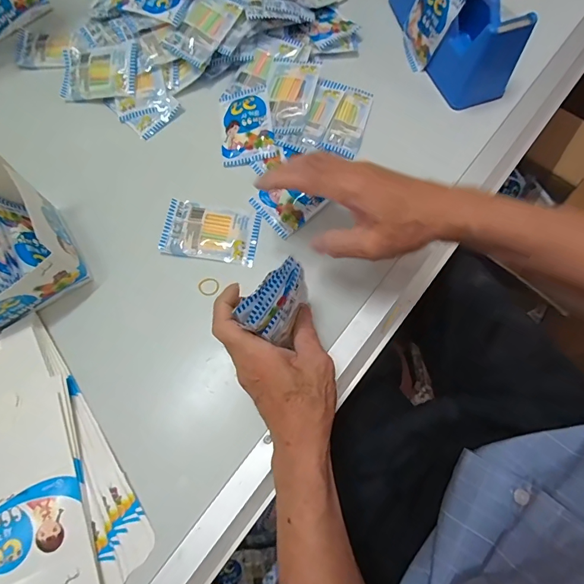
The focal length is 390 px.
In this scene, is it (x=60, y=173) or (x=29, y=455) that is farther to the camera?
(x=60, y=173)

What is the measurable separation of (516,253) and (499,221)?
3.1cm

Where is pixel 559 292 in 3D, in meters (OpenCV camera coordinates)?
(0.219, 0.001, 0.318)

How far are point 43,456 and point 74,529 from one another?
6.8 cm

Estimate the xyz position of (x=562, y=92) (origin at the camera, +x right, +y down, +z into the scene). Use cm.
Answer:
(57.8, -42.5, 82.9)

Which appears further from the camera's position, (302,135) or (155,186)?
(155,186)

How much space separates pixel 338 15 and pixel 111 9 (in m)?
0.290

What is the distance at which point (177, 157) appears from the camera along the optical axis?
0.565m

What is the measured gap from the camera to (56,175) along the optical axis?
0.533 metres

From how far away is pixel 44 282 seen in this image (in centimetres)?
36.8

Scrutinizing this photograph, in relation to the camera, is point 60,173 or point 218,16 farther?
point 60,173

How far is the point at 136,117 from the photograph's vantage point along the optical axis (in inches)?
18.73

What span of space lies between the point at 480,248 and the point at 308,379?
173mm

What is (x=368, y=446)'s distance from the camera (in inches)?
17.15

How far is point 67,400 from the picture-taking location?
1.204ft

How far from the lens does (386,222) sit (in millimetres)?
301

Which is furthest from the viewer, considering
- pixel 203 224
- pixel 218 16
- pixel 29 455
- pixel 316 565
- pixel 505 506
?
pixel 218 16

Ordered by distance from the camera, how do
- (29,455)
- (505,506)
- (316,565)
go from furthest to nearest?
(29,455)
(505,506)
(316,565)

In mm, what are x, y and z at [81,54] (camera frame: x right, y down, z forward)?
(-266, -299, 490)

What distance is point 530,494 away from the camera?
0.298 m

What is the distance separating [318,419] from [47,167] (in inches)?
19.49

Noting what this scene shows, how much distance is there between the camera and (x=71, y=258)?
0.383 metres

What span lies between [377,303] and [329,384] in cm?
14.7
